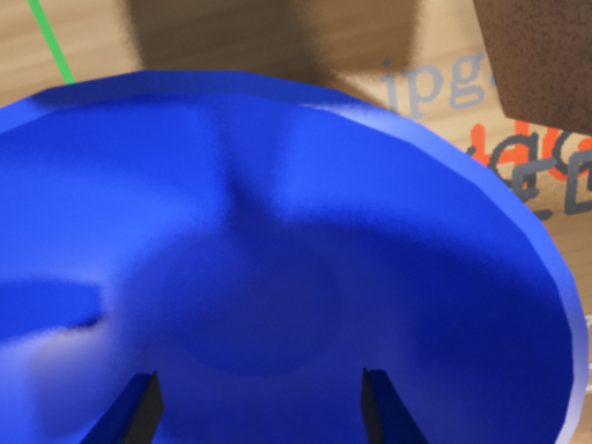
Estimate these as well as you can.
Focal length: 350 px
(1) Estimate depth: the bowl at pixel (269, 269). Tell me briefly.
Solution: Somewhere near 0.117 m.
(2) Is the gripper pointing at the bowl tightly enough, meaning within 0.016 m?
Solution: no
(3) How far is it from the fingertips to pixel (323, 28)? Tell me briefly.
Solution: 0.107 m, roughly.
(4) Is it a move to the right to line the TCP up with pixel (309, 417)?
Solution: yes
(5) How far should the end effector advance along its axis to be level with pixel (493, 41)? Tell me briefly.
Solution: Around 0.018 m to go.
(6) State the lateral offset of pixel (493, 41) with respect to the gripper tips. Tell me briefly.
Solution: Roughly 0.062 m right for pixel (493, 41).
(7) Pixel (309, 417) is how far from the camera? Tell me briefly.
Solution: Estimated at 0.135 m.
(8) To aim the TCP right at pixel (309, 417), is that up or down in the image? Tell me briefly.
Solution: The gripper should go down.
